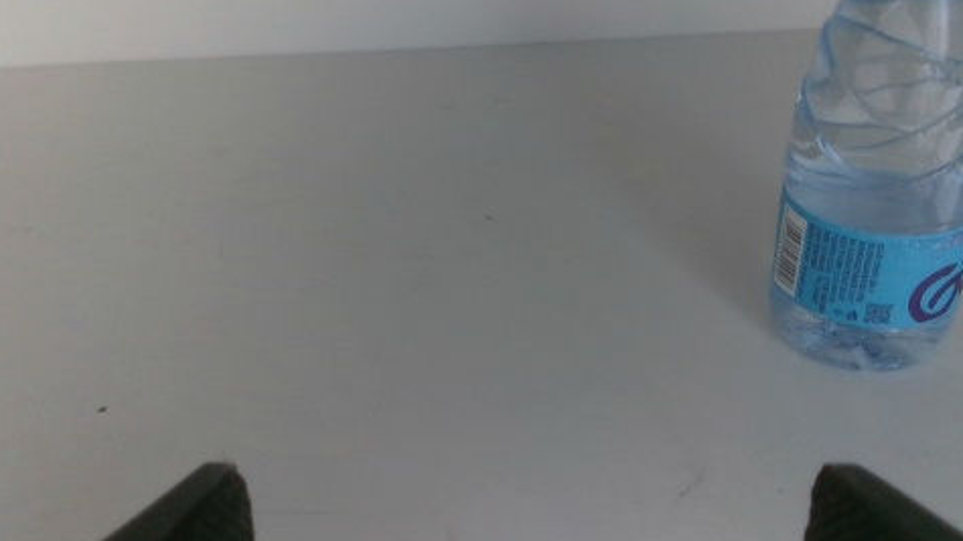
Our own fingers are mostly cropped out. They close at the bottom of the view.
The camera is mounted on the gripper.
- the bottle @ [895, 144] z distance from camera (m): 0.283
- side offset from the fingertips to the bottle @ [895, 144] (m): 0.119 to the right
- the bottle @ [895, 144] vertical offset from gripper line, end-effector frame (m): 0.011 up
